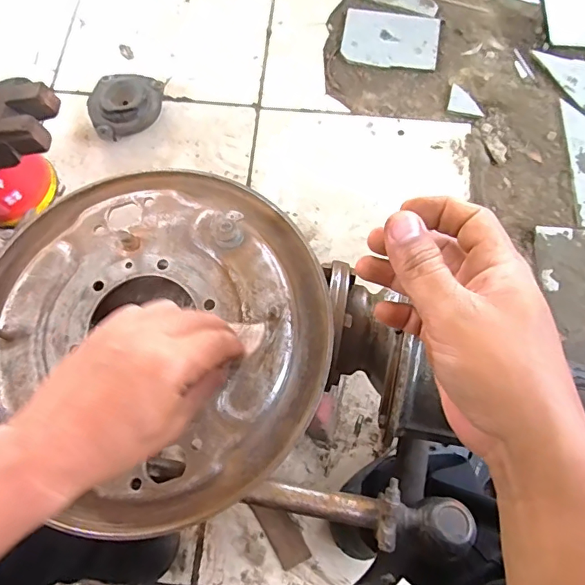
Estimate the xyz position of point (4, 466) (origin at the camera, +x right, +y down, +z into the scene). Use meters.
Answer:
(-0.141, 0.085, 0.231)

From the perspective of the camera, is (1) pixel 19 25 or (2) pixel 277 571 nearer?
(2) pixel 277 571

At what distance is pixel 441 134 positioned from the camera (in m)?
0.871

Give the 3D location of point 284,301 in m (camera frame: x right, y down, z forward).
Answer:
(-0.007, 0.008, 0.389)

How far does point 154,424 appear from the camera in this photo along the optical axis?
10.28 inches

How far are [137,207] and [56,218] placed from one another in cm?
8.1

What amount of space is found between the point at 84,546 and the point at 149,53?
86.1 centimetres

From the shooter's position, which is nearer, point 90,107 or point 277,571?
point 277,571

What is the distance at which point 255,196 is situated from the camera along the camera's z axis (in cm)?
43.6

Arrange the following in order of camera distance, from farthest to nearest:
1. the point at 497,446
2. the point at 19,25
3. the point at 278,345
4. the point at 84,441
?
the point at 19,25
the point at 278,345
the point at 84,441
the point at 497,446

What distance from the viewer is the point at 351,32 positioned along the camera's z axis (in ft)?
3.080

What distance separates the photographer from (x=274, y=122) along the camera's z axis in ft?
2.910

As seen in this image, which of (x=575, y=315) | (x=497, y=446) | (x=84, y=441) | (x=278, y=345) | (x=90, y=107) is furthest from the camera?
(x=90, y=107)

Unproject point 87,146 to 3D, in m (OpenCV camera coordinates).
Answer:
(-0.378, -0.269, 0.871)

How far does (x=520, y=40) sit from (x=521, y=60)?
0.047 metres

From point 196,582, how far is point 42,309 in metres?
0.466

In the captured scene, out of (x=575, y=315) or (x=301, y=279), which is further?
(x=575, y=315)

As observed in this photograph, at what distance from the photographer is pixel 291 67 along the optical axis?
3.020ft

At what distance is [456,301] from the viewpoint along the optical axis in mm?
212

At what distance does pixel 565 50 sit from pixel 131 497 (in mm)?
1070

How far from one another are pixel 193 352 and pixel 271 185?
0.617 metres

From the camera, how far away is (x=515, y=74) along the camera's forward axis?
912mm

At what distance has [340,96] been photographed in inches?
35.51
